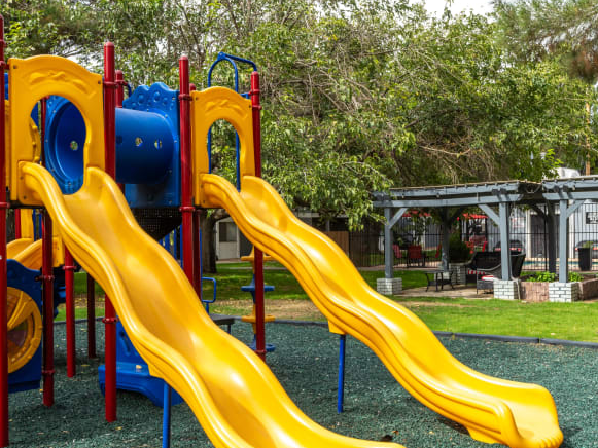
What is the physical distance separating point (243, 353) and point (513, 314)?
30.2ft

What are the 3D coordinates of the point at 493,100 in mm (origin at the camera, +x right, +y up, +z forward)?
(4541, 2884, 16279)

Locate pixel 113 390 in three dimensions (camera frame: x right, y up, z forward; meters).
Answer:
(-1.52, -1.38, 5.68)

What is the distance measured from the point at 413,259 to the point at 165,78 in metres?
19.5

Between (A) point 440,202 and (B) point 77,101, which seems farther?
(A) point 440,202

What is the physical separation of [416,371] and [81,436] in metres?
2.61

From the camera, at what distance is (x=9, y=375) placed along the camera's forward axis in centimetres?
590

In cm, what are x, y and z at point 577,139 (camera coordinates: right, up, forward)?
(805, 244, 2006)

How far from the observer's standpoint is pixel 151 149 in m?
6.34

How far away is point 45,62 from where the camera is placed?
18.0ft

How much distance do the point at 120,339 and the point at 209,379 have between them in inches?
95.1

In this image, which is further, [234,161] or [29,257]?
[234,161]

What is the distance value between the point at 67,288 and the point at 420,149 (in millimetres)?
12160

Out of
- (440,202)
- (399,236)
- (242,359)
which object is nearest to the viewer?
(242,359)

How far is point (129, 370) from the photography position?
21.1 ft

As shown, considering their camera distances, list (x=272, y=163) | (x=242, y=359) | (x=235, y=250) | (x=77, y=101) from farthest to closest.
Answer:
(x=235, y=250) → (x=272, y=163) → (x=77, y=101) → (x=242, y=359)

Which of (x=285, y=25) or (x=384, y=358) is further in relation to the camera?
(x=285, y=25)

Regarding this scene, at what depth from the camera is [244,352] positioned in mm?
4611

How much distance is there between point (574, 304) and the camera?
14473mm

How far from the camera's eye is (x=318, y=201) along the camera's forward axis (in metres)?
13.8

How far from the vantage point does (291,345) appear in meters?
9.57

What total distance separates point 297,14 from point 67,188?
9.51m

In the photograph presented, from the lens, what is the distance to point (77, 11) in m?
14.5
